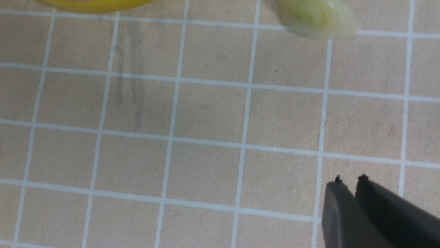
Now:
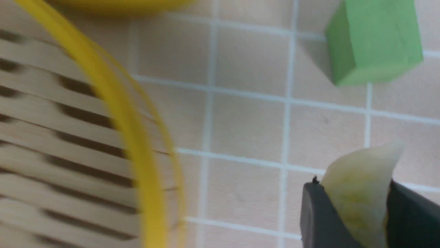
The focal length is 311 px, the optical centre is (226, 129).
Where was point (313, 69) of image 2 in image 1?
out of view
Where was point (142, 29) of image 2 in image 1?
out of view
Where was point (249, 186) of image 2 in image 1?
out of view
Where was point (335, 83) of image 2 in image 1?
out of view
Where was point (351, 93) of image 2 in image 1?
out of view
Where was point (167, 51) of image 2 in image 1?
out of view
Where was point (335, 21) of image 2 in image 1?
out of view
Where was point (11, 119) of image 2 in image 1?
out of view
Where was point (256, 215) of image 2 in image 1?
out of view
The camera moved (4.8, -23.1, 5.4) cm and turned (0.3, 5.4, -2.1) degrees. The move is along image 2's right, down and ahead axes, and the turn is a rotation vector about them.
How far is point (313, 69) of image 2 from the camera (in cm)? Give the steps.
Match in image 1: out of view, so can't triangulate
Depth ≈ 17.3 cm
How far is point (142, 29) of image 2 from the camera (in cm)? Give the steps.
Match in image 1: out of view, so can't triangulate
Depth ≈ 17.5 cm
